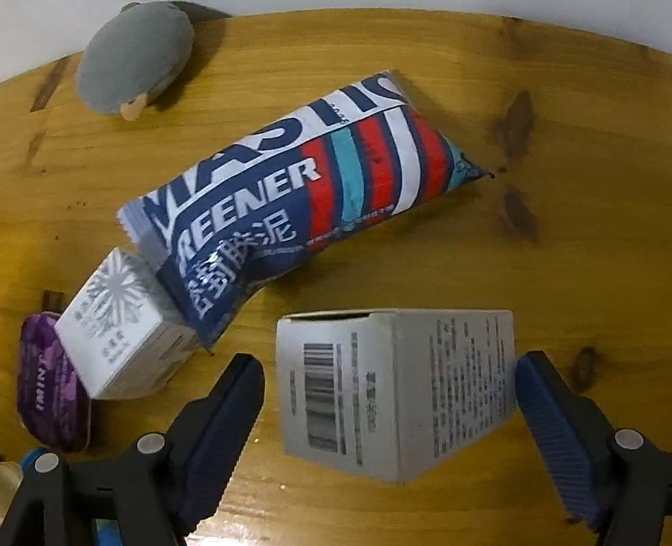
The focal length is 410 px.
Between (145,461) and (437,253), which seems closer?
(145,461)

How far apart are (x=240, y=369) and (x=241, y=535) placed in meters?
0.097

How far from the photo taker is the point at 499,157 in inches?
6.11

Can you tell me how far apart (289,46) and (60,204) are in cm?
14.8

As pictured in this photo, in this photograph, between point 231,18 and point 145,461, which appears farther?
point 231,18

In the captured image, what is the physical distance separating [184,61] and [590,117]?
0.205m

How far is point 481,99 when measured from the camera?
0.160 metres

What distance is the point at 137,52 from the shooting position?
16.9cm

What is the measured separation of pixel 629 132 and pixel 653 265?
0.220 ft

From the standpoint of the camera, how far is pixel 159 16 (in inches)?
6.77

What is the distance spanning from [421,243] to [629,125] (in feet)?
0.403

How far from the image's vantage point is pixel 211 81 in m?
0.179

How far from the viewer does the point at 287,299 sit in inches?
6.22

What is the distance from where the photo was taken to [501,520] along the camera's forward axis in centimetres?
12.9

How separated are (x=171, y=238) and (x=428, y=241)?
0.319 feet

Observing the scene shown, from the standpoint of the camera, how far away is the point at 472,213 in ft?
0.503

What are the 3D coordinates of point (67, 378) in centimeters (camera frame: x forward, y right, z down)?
(14.4, -11.8, 4.8)

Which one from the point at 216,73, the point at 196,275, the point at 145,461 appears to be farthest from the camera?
the point at 216,73

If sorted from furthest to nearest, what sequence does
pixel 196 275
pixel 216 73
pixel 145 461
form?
pixel 216 73 → pixel 196 275 → pixel 145 461

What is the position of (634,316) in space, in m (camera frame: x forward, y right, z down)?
(0.135, 0.123, 0.021)

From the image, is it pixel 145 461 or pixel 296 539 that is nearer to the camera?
pixel 145 461

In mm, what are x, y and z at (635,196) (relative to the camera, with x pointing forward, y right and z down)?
(143, 134, -32)

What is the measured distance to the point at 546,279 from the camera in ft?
0.472
